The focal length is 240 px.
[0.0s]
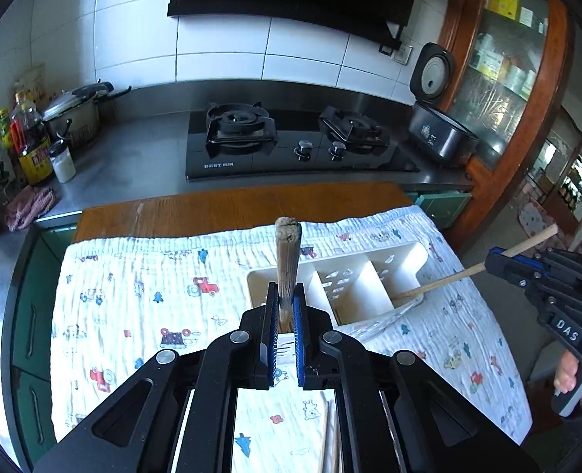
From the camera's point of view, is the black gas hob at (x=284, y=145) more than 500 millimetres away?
yes

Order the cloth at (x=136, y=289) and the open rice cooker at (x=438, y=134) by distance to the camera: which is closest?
cloth

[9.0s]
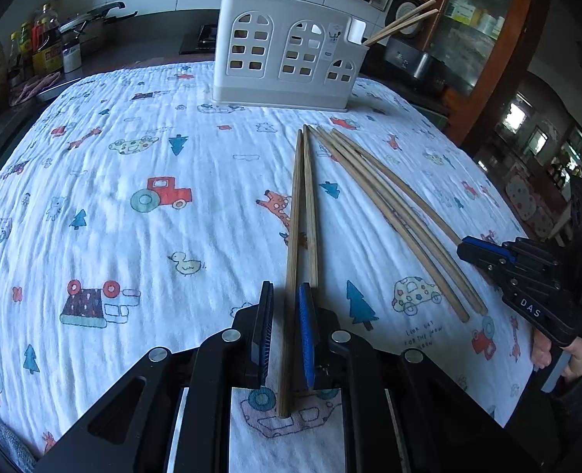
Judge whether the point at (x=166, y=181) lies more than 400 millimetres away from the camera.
no

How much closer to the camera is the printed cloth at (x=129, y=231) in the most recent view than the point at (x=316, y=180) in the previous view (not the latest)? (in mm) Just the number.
443

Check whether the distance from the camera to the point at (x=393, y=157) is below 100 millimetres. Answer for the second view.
no

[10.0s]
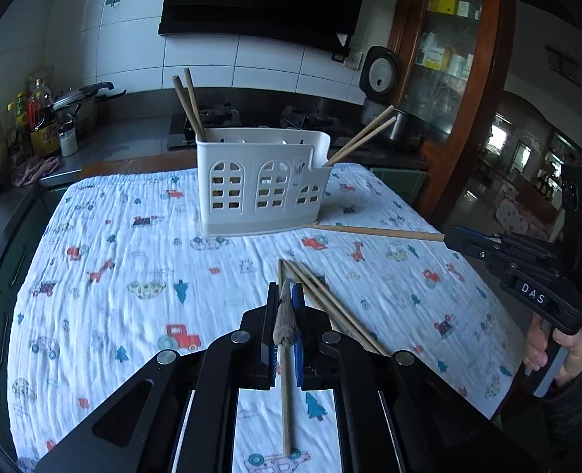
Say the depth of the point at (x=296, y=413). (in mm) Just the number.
178

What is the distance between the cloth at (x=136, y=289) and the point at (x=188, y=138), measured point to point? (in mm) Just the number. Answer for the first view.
483

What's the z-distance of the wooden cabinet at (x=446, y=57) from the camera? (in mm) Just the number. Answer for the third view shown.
767

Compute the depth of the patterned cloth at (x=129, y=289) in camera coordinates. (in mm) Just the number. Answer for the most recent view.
237

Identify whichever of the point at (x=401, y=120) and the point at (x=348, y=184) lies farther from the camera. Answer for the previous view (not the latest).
point at (x=401, y=120)

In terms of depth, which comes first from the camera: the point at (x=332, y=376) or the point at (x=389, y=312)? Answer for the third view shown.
point at (x=332, y=376)

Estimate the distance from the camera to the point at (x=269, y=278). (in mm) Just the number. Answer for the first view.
198

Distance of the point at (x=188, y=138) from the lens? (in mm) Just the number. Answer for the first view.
603

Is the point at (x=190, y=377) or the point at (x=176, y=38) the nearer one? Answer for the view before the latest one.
point at (x=190, y=377)

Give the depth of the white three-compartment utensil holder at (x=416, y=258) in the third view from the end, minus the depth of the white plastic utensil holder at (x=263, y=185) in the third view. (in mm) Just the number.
-59

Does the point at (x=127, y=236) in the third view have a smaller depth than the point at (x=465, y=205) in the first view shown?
yes

